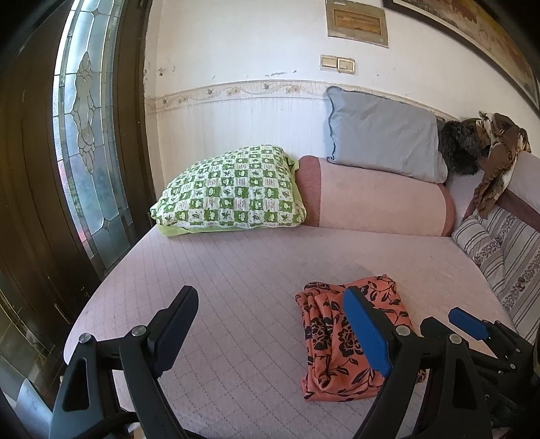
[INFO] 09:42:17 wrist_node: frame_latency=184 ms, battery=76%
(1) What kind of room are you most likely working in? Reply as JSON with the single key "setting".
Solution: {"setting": "bedroom"}
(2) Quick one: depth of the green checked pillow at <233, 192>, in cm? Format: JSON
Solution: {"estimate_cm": 65.5}
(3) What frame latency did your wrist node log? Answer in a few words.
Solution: 184 ms
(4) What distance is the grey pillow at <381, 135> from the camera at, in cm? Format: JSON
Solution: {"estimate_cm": 74.7}
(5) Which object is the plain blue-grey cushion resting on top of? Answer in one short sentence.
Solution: The blue-grey cushion is resting on top of the pink bolster.
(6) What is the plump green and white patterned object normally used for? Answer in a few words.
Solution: Resting your head on
